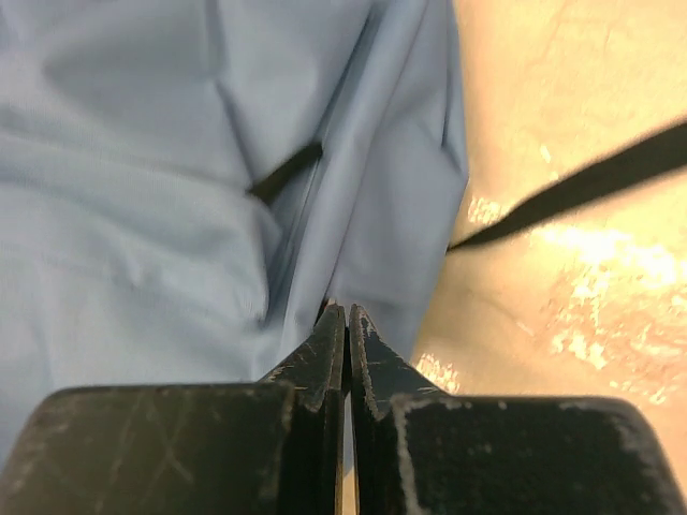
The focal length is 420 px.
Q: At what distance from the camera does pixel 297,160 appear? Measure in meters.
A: 0.217 metres.
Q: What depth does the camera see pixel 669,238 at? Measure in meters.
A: I'd estimate 0.216 metres.
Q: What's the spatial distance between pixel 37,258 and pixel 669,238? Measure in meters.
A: Straight line: 0.319 metres.
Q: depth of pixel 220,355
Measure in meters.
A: Around 0.204 metres.
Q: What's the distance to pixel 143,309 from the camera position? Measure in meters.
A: About 0.202 metres from the camera.
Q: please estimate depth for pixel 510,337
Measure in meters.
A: It's roughly 0.239 metres from the lens.
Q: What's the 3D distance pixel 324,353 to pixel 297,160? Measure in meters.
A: Somewhere around 0.143 metres.
